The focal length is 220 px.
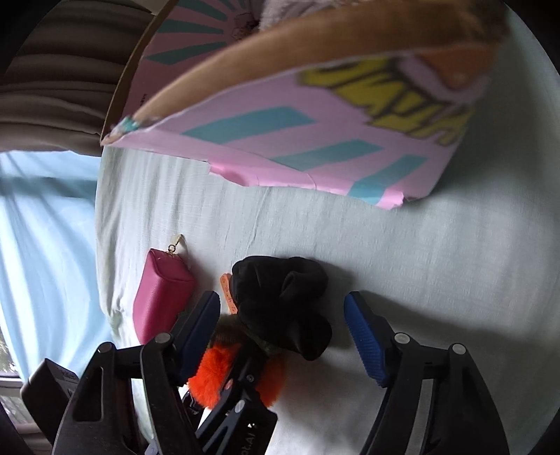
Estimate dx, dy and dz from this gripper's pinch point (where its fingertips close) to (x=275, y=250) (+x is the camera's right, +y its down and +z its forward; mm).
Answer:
(-4, -29, 10)

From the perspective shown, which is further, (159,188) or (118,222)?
(118,222)

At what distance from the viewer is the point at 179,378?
6.0 cm

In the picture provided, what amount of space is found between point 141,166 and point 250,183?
0.254 meters

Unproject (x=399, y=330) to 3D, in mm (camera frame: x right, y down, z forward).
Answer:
(64, 49, 95)

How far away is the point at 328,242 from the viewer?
0.119 metres

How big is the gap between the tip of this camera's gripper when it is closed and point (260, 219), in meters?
0.054

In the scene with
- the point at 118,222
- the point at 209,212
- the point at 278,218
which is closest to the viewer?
the point at 278,218

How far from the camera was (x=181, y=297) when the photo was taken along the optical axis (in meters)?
0.176

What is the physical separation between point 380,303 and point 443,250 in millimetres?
44

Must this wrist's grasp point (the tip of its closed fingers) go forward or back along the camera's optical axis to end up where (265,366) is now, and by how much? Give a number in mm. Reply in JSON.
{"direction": "back", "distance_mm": 18}

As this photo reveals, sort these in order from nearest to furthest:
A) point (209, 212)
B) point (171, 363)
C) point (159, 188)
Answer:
point (171, 363) < point (209, 212) < point (159, 188)

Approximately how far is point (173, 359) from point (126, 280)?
0.388 metres

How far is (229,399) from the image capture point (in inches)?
3.20

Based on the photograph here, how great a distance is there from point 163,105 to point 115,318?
1.972 feet

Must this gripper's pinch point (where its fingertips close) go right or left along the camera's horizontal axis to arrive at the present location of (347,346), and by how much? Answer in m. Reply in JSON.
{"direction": "right", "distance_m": 0.039}

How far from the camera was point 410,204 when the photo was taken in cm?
9.3

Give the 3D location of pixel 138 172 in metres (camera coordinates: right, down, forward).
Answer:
(-0.234, -0.108, 0.283)

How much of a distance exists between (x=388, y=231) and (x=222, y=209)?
0.124m

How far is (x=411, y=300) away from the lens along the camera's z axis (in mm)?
92

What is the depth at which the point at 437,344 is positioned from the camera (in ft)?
0.266

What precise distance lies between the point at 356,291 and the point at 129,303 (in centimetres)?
43.8

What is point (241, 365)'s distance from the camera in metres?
0.102

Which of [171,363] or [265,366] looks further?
[265,366]

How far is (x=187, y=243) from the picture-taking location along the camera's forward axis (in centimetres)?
19.8

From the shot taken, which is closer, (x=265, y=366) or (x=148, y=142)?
(x=148, y=142)

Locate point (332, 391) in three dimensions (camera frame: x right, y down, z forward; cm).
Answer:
(3.5, 10.3, 11.4)
